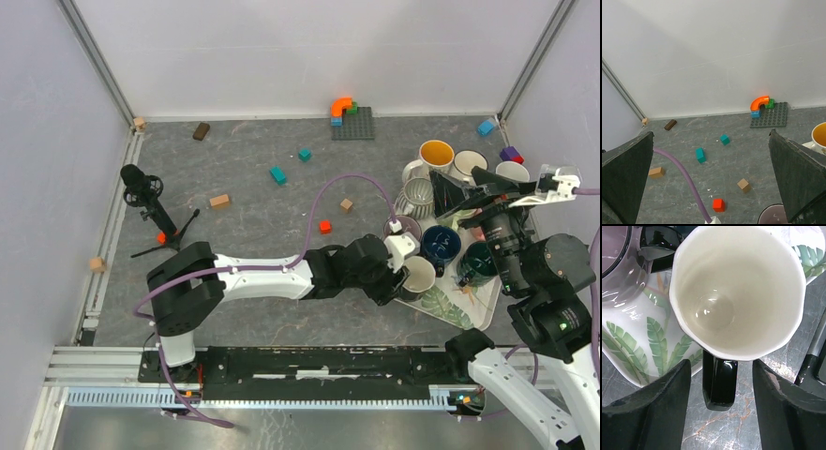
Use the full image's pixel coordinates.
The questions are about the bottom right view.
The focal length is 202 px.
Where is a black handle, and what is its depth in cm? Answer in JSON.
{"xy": [719, 382], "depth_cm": 13.3}
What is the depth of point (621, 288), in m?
0.156
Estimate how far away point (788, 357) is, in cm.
24.7
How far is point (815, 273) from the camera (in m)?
0.247
